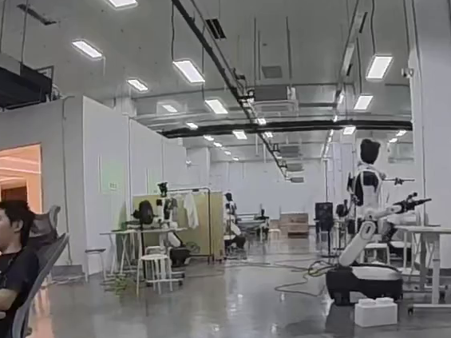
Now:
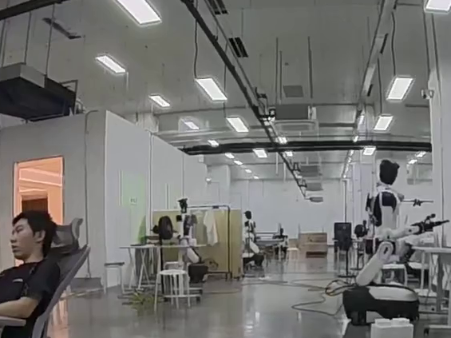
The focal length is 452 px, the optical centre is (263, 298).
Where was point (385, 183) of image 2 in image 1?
[366, 162]
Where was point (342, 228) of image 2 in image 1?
[324, 209]
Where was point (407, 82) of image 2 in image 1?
[387, 61]
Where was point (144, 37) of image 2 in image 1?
[120, 21]
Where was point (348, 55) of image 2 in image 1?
[327, 35]
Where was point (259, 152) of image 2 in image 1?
[238, 133]
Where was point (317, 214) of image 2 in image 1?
[298, 195]
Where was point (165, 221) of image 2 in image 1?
[145, 206]
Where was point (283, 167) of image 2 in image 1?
[263, 148]
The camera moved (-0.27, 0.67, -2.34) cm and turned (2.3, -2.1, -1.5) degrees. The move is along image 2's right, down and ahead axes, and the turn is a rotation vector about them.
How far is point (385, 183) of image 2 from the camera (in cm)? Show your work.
Same point in image 1: (366, 162)
Lens distortion: too large to triangulate
Estimated depth ≈ 399.0 cm
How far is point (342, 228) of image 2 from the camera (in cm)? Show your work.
Same point in image 1: (324, 209)
Lens distortion: small
Without the rotation = (324, 209) rotated by (-2.3, 2.1, 1.5) degrees = (343, 229)
Shift in x = 343 - 342 = 1 px, too small to triangulate
Estimated depth ≈ 664.7 cm
